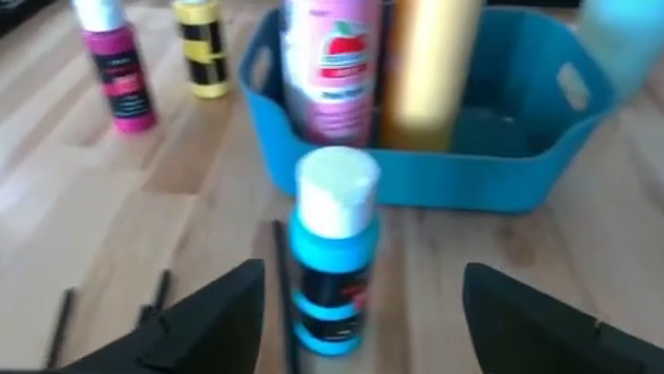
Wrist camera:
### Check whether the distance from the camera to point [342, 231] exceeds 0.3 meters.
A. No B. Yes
A

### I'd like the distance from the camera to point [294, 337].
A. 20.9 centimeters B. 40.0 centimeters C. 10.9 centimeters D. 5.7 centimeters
A

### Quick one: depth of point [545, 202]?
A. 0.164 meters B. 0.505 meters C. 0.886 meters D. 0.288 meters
D

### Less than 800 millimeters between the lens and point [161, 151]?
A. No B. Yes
B

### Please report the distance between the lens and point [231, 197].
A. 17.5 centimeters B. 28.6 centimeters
B

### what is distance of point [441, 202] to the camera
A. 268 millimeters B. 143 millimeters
A

